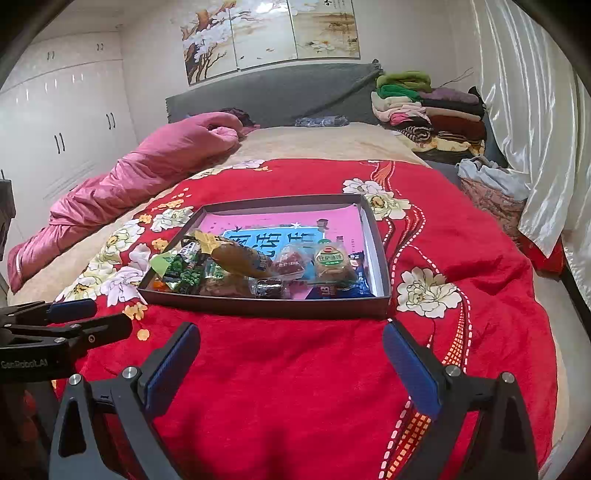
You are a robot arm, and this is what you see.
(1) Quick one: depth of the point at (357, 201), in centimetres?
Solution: Around 36.5 centimetres.
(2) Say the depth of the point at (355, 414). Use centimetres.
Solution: The camera is 14.1 centimetres from the point at (355, 414).
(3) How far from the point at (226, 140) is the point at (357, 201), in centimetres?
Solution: Approximately 85.5 centimetres.
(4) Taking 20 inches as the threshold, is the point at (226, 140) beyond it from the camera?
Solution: yes
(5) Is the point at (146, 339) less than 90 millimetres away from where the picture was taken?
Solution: no
